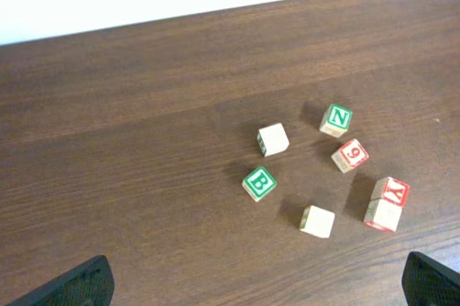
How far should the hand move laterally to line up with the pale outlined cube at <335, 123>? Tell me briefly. 9.9 centimetres right.
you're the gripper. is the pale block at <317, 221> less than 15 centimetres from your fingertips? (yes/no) No.
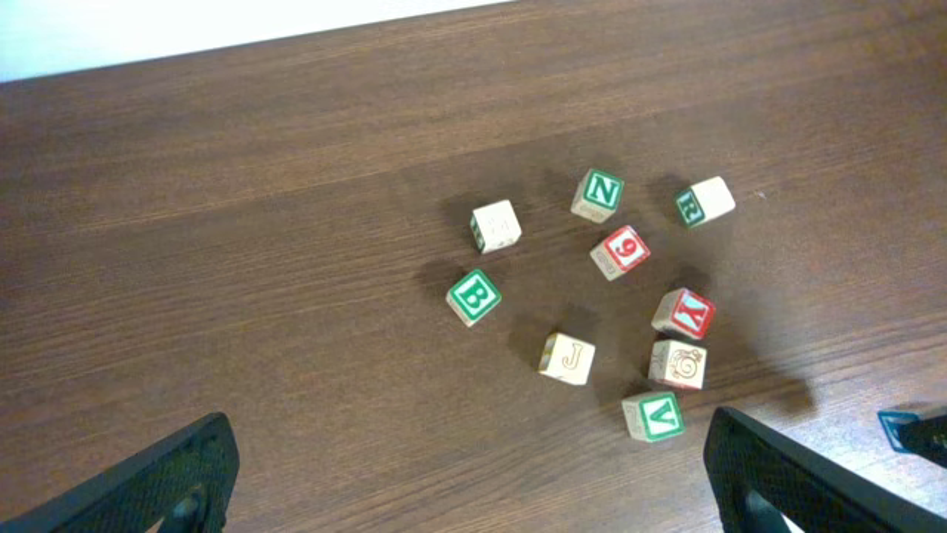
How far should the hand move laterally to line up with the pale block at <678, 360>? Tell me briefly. 15.5 centimetres right.
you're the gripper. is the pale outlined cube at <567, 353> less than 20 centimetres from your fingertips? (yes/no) No.
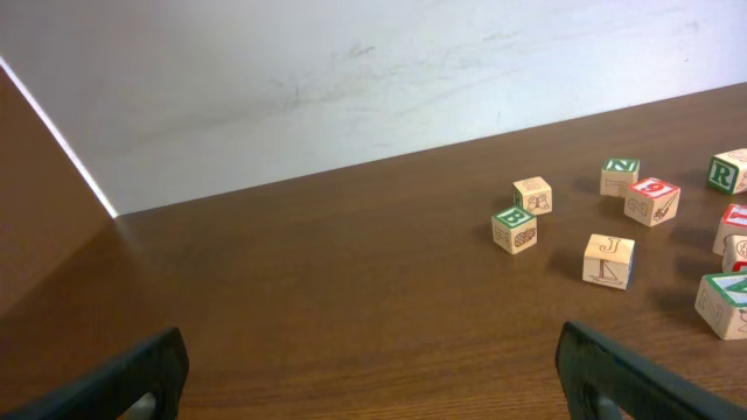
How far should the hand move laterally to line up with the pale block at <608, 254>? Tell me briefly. 18.2 centimetres right.
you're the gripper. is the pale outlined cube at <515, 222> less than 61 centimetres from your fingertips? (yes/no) Yes.
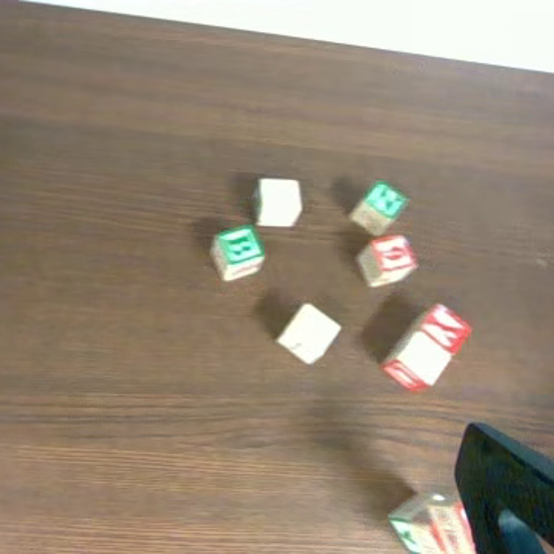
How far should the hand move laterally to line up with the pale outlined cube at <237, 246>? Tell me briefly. 1.5 centimetres right.
